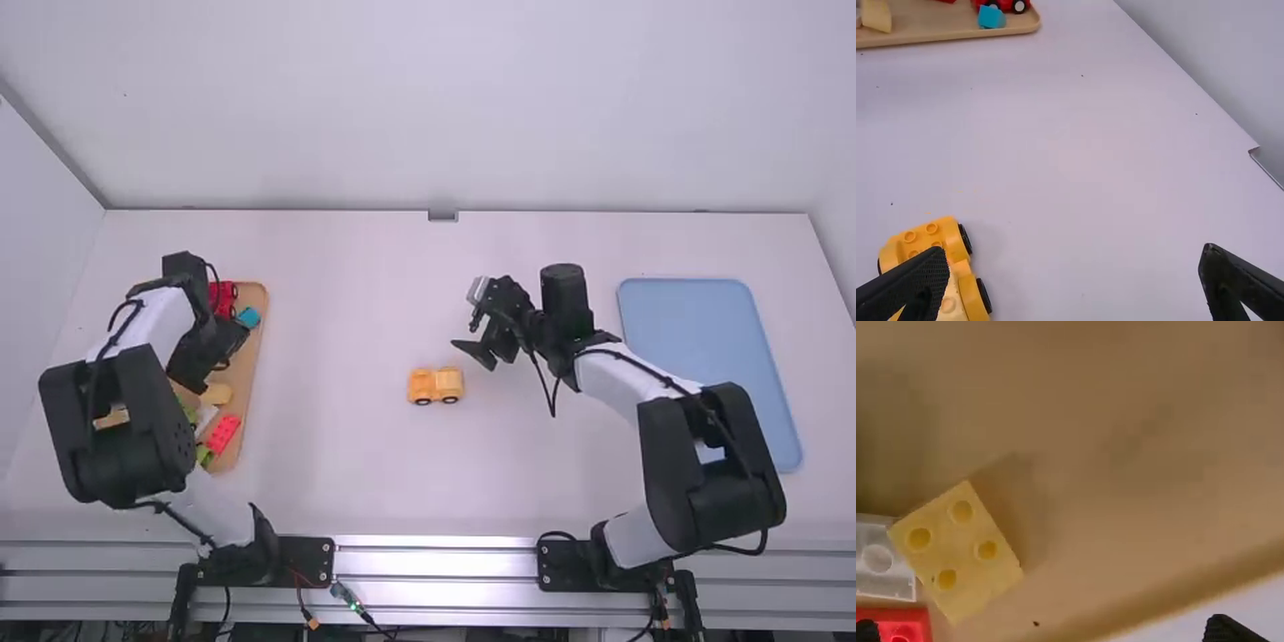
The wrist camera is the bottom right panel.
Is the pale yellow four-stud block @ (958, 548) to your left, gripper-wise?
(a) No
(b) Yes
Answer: b
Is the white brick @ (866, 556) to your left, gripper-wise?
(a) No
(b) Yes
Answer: b
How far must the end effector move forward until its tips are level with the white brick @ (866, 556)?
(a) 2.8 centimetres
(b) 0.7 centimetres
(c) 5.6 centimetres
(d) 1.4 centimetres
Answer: c
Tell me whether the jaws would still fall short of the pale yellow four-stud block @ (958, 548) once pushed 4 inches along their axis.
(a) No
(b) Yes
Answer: a
